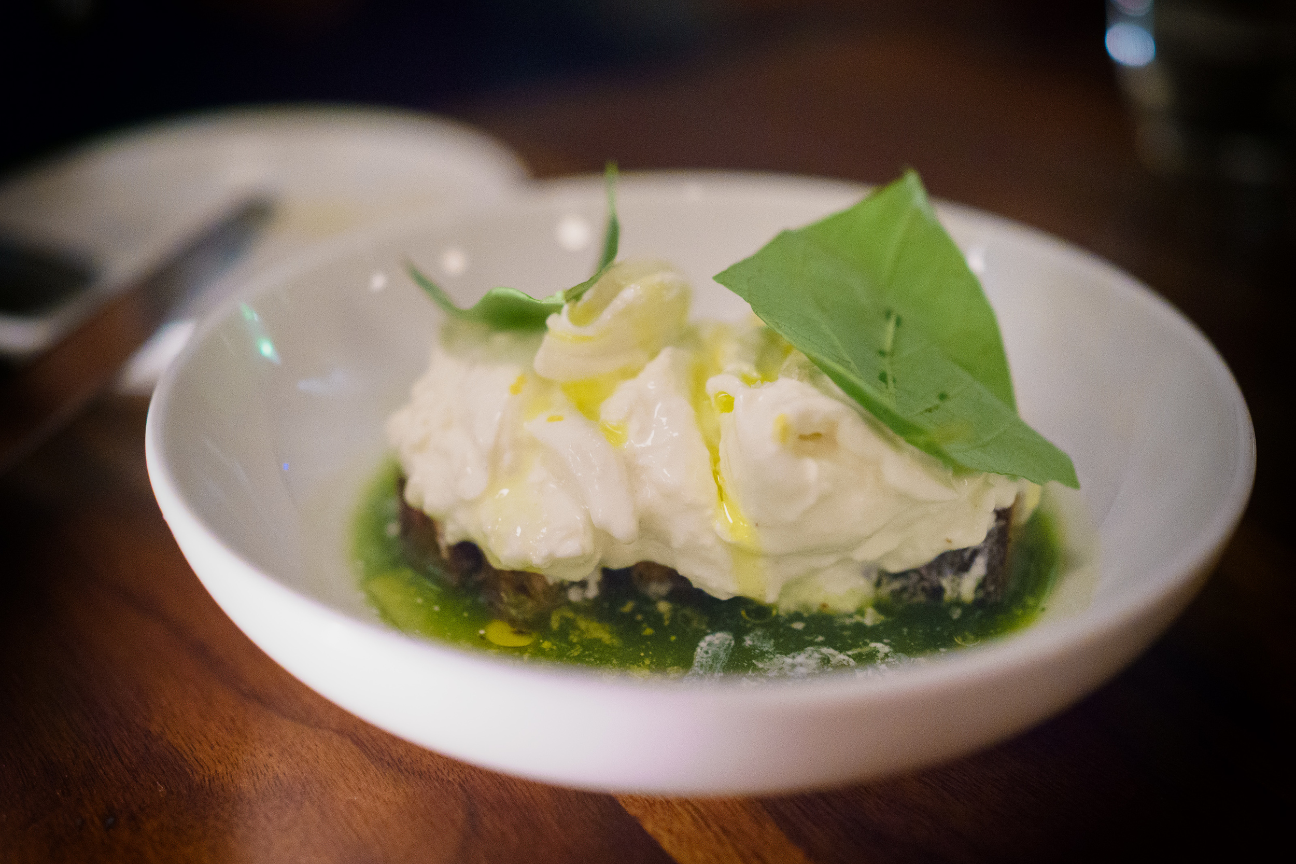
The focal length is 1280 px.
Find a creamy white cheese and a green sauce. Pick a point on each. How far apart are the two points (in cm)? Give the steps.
Creamy white cheese: at (673, 453), depth ≈ 21.1 cm
Green sauce: at (695, 620), depth ≈ 22.5 cm
Offset in the image plane ≈ 3.0 cm
Depth offset = 22.5 − 21.1 = 1.4 cm
Total distance = √(offset in the image plane² + depth offset²) = √(3.0² + 1.4²) = 3.3 cm
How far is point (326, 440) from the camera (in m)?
0.262
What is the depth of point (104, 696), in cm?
21.4
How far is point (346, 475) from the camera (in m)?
0.261
